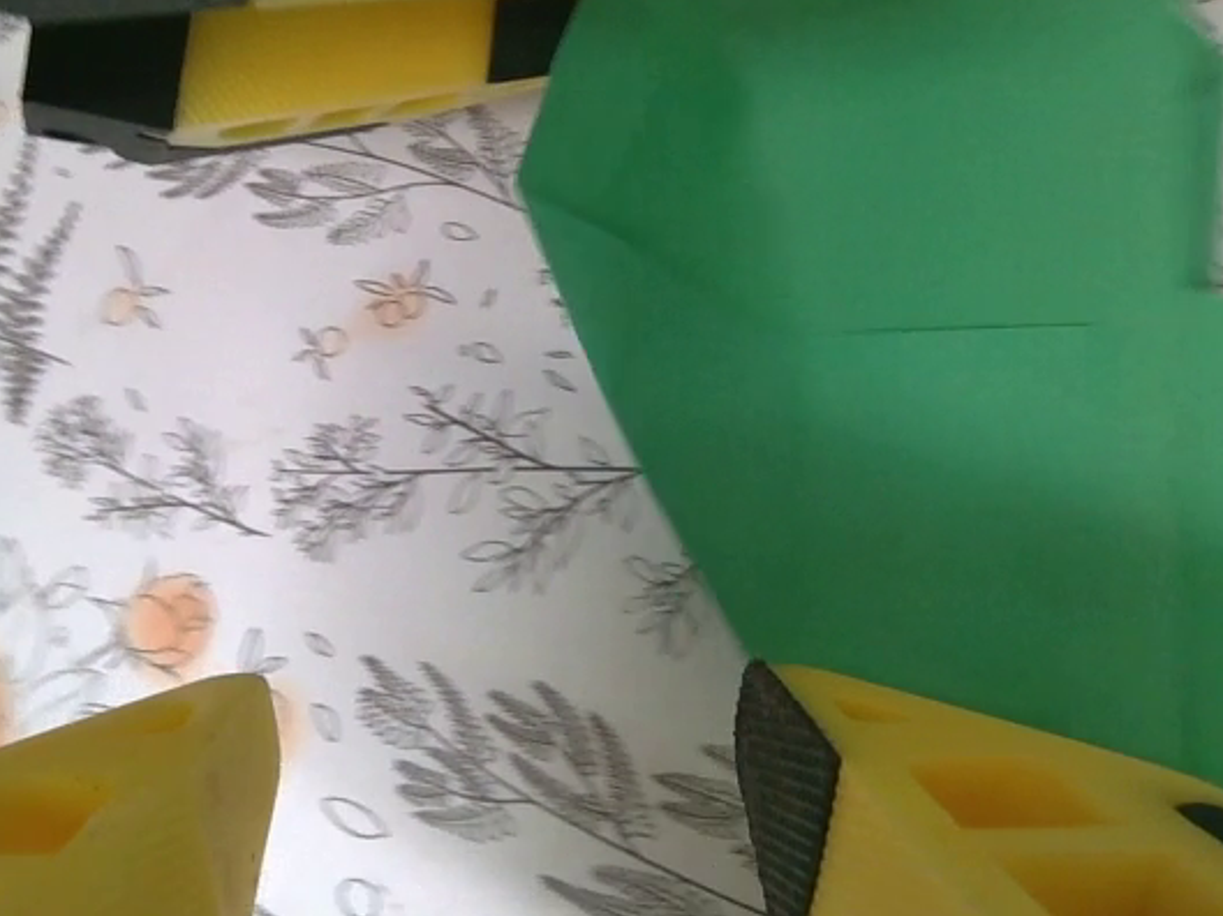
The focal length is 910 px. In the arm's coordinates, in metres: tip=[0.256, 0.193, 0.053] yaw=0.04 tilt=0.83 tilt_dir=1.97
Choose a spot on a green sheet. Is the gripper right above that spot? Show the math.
Green sheet: at (872, 211)
Going straight down, the gripper lands at: (615, 698)
Error right in the image ~ 0.045 m
Error up in the image ~ 0.067 m
Image right, in the arm's axes = (cos(yaw), sin(yaw)) = (cos(0.04), sin(0.04)) = (0.999, 0.040)
Image up, in the arm's axes = (-sin(yaw), cos(yaw)) = (-0.040, 0.999)
Move = error right * image right + error up * image up = 0.045 * (0.999, 0.040) + 0.067 * (-0.040, 0.999) = (0.042, 0.069) m
Target = tip + move = (0.256, 0.193) + (0.042, 0.069) = (0.298, 0.262) m
Length of the move = sqrt(0.042**2 + 0.069**2) = 0.081 m
Lined up (within 0.02 m)? 0.081 >= 0.02, so no
